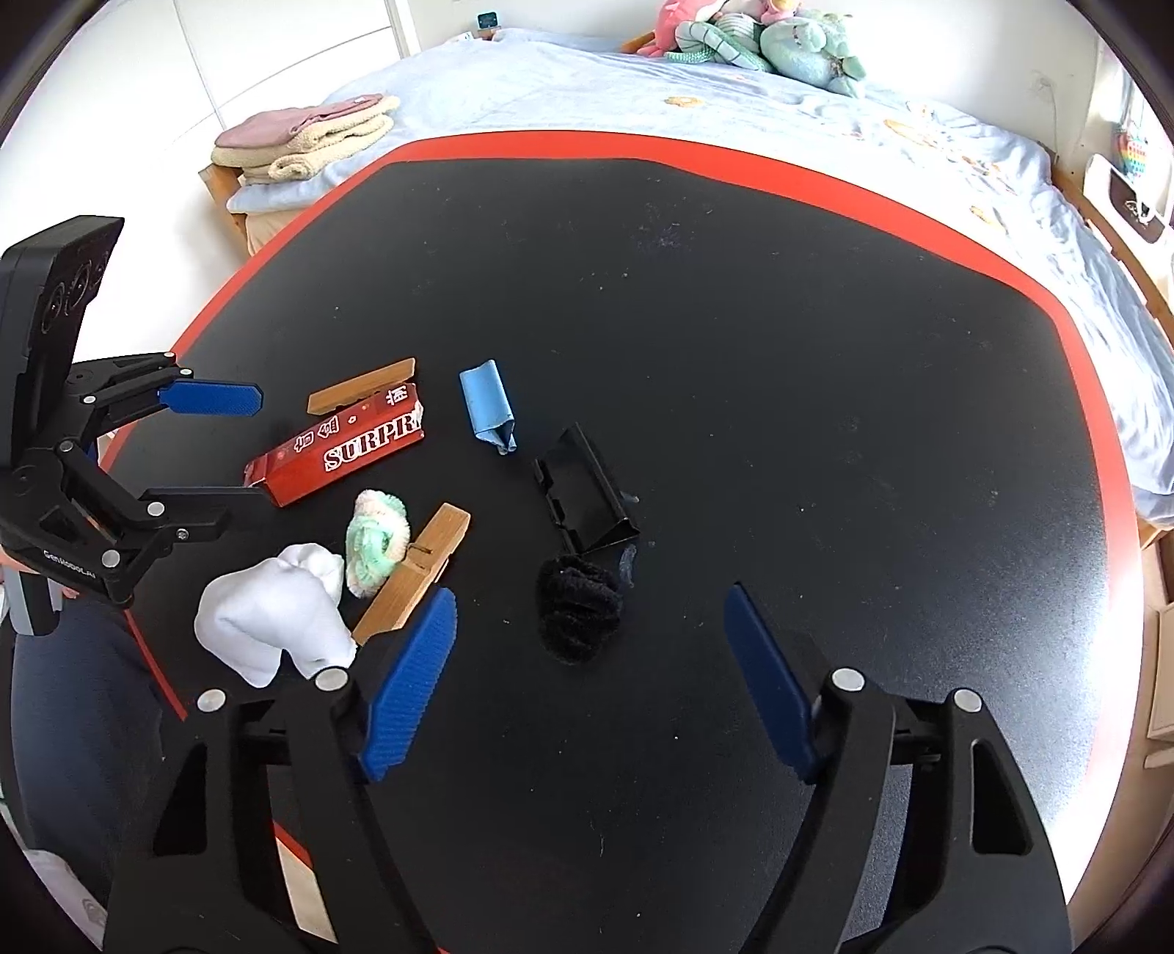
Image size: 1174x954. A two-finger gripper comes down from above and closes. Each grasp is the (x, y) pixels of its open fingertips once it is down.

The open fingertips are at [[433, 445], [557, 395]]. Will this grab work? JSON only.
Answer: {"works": true}

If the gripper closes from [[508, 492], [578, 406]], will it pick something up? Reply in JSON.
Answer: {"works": false, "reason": "slips"}

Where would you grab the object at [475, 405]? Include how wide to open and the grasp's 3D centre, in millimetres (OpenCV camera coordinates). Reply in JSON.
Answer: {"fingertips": [[451, 433], [539, 401]], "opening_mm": 37, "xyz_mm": [-36, -23, 173]}

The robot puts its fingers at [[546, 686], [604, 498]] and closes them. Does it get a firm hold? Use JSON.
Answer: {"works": false, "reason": "blocked"}

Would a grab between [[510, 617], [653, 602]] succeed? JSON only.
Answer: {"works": true}

